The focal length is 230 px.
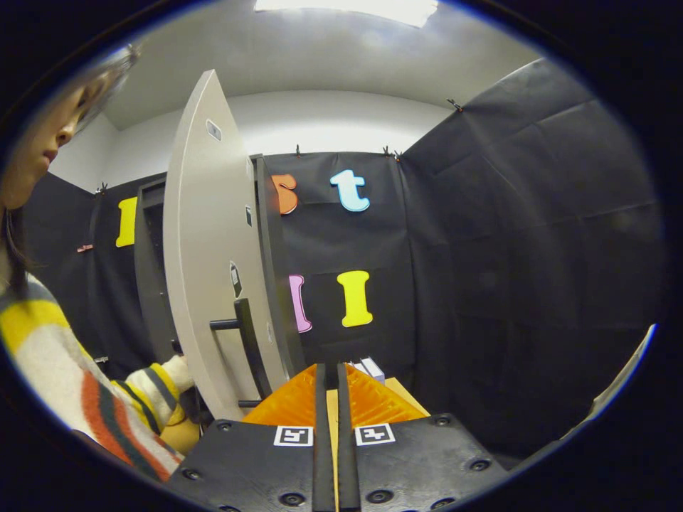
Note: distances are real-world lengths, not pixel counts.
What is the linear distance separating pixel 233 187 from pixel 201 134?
121mm

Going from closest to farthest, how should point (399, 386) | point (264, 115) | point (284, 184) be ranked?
point (399, 386)
point (284, 184)
point (264, 115)

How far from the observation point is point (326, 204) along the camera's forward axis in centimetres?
99.9

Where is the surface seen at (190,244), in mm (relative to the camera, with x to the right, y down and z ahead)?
(-105, -10, 134)

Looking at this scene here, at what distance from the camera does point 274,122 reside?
1.189 meters

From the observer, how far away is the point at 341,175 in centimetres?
104.9

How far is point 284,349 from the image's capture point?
16.03 inches

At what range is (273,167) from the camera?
1014 mm

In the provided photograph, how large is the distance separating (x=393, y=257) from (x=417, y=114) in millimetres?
1480

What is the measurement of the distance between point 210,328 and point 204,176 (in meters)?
0.148

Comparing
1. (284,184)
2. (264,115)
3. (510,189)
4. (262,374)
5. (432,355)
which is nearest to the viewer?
(262,374)

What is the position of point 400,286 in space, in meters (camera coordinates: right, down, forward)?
(0.262, 0.154, 0.980)

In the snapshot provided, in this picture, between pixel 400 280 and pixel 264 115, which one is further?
pixel 264 115

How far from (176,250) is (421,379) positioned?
3.756ft

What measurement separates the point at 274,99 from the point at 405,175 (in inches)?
46.48

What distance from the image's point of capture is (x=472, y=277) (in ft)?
2.303

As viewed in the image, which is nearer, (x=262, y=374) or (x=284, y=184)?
(x=262, y=374)

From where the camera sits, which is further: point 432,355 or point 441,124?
point 432,355

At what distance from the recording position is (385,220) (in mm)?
1029

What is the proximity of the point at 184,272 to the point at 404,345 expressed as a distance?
1020 millimetres

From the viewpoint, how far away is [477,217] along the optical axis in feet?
2.200

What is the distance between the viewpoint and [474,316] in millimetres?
683

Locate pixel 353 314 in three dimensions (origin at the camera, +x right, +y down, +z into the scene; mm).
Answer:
(55, 280, 929)
